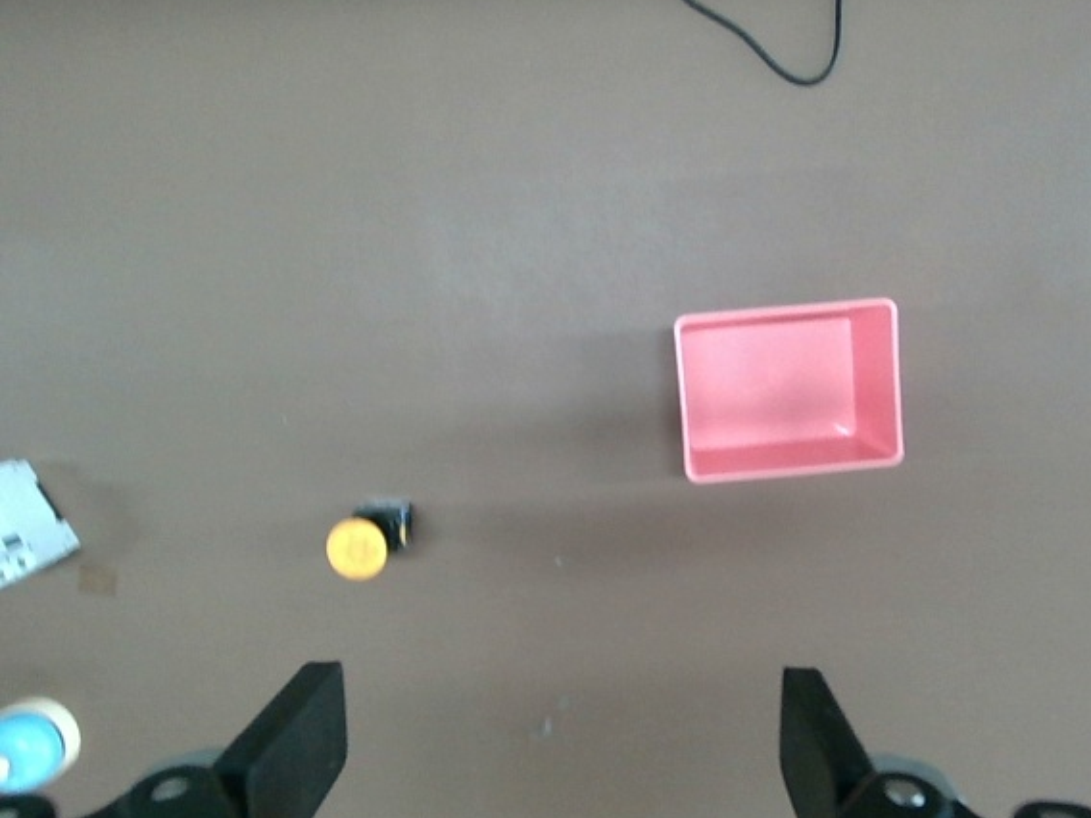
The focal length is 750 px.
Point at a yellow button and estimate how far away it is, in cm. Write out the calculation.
Location: (356, 548)
Opposite edges: (357, 519), (357, 580)
Size in pixels = 580 - 519 = 61 px
Real size ≈ 4.0 cm
Depth = focal length · real size / size in pixels = 750 · 4.0 / 61 = 49.2 cm
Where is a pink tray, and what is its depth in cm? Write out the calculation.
Location: (788, 388)
Opposite edges: (681, 399), (897, 382)
Size in pixels = √((897 - 681)² + (399 - 382)²) = 217 px
Real size ≈ 15.1 cm
Depth = focal length · real size / size in pixels = 750 · 15.1 / 217 = 52.2 cm
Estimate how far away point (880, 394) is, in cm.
50.9
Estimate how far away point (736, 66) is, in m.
0.52
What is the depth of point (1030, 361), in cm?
55.2
